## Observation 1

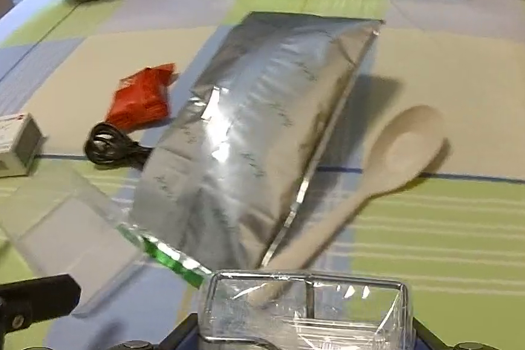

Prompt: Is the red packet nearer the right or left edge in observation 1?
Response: left

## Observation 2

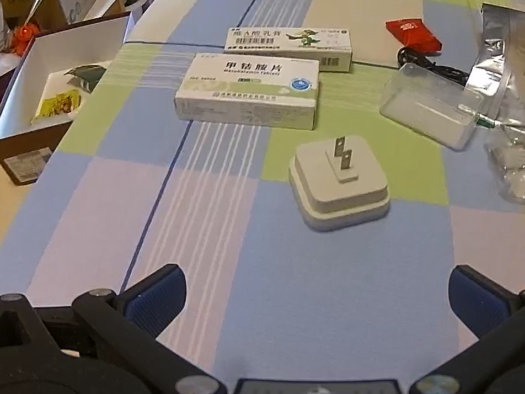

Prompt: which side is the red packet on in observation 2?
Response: right

